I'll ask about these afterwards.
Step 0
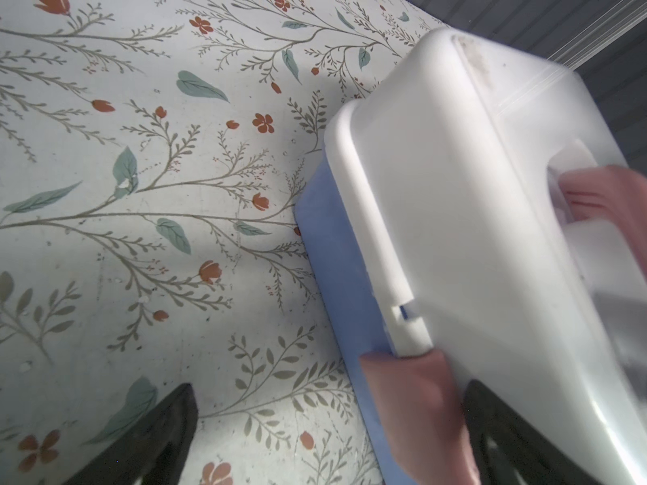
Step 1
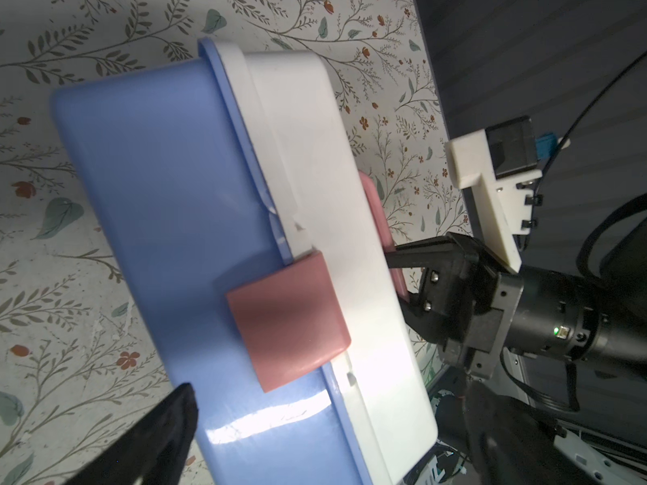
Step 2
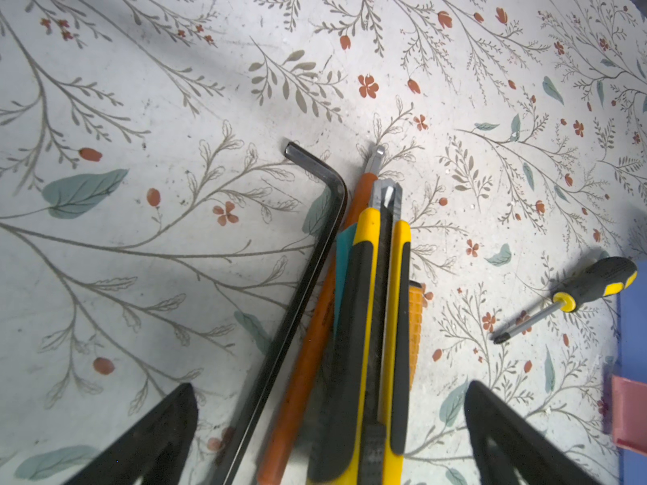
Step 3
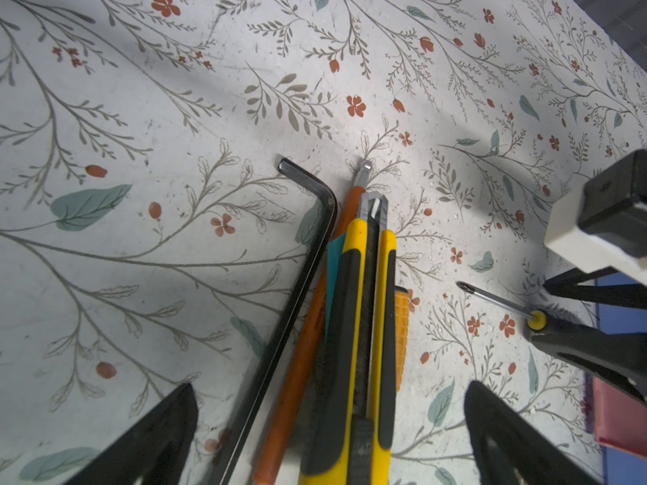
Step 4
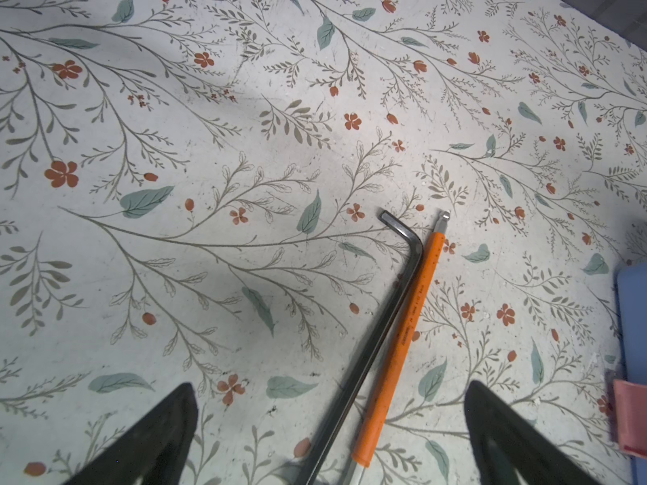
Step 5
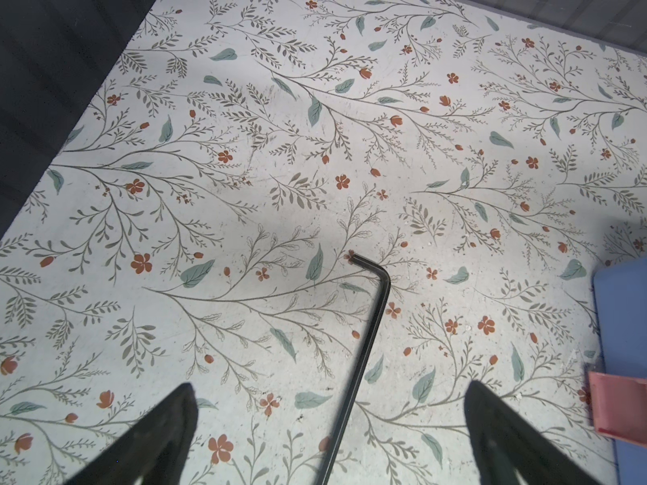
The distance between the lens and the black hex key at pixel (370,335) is 25 cm.
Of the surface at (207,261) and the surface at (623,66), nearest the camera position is the surface at (207,261).
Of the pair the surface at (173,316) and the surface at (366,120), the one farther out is the surface at (366,120).
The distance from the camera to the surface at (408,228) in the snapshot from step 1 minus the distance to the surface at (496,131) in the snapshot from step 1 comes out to 26 cm.
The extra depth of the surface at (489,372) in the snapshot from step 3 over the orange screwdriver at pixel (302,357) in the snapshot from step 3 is 5 cm.
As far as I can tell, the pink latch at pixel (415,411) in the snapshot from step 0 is 11 cm from the camera.
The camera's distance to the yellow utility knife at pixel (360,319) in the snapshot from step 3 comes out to 14 cm.
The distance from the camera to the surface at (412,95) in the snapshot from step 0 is 9 cm.
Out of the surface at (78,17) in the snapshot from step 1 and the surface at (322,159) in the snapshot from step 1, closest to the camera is the surface at (322,159) in the snapshot from step 1.
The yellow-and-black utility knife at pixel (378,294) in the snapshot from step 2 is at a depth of 13 cm.
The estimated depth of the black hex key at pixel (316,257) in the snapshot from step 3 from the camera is 17 cm.
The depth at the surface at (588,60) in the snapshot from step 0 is 54 cm.
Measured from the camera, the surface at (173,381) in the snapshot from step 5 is 23 cm away.
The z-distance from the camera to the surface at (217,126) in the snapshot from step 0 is 18 cm.
